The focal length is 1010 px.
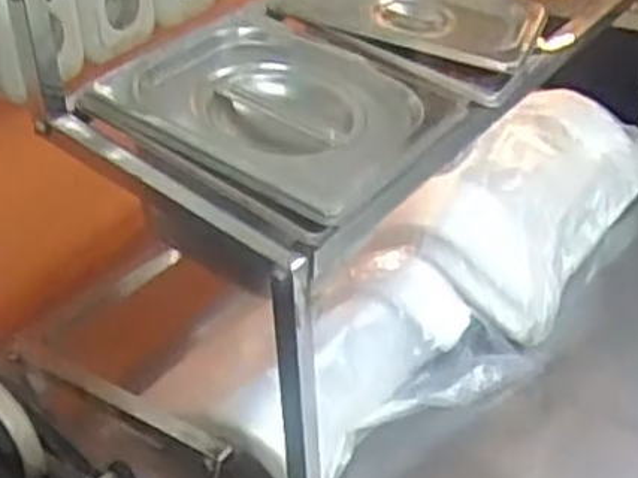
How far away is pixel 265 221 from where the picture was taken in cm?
52.6

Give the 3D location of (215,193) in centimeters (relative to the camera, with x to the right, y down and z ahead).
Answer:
(-5.5, -2.4, 53.9)

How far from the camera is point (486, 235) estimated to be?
79.5 centimetres

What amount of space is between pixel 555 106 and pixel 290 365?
1.514 ft

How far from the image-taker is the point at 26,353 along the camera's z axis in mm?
716

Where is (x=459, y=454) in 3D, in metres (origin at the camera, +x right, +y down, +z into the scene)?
(0.100, 0.153, 0.714)

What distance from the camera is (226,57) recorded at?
0.619 metres

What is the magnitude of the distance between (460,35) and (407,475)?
0.306 meters

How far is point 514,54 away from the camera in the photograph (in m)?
0.647

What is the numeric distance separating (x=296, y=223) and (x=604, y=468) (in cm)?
31.3

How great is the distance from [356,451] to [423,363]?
7.9 cm

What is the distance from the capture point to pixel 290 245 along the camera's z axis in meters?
0.518

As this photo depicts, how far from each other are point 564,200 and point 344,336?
0.821 feet

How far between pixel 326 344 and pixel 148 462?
15.4 cm

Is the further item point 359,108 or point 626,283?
point 626,283

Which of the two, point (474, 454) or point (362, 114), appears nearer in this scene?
point (362, 114)

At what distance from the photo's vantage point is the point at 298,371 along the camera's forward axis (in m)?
0.548

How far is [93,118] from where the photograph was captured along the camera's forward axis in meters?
0.563

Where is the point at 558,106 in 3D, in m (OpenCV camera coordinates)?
(0.215, -0.119, 0.907)

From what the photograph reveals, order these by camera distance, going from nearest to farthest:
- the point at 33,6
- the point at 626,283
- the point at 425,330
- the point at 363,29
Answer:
1. the point at 33,6
2. the point at 363,29
3. the point at 425,330
4. the point at 626,283

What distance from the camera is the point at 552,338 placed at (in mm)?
792

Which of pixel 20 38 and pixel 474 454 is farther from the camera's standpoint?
pixel 474 454

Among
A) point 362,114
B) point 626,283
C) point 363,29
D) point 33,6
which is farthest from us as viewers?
point 626,283
